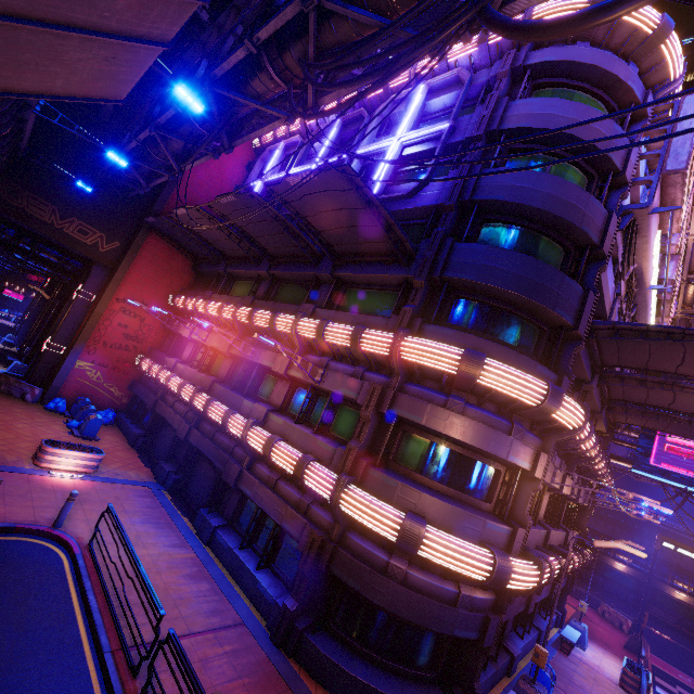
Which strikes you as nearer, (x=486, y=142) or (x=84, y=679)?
(x=84, y=679)

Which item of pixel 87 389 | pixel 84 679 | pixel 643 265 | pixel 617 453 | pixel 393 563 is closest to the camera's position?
pixel 84 679

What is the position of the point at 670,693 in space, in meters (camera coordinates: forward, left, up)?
(18.08, -16.86, -18.05)

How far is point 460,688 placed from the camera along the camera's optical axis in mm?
9562

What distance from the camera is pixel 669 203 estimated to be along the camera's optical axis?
12695mm

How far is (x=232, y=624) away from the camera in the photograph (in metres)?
9.62

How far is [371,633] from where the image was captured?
31.0 ft

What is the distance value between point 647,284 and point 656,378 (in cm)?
453

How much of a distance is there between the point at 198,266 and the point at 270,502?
1888 centimetres

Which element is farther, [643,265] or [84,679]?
[643,265]

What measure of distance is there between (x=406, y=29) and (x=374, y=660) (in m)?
14.7

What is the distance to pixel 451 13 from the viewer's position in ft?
18.8

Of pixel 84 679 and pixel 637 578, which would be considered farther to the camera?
pixel 637 578

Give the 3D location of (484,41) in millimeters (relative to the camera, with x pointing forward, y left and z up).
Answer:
(14164, -5599, 12460)

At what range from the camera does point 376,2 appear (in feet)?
22.6

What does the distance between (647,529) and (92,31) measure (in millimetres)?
57311

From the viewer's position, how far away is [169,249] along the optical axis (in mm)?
24125

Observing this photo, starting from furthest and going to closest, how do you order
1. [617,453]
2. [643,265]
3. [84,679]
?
[617,453] > [643,265] > [84,679]

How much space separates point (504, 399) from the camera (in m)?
9.84

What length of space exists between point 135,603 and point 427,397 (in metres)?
9.46

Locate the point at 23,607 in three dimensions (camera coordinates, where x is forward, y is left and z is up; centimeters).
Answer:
(773, 721, -581)

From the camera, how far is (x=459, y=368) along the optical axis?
9.50 m

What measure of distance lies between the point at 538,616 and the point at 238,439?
1809cm
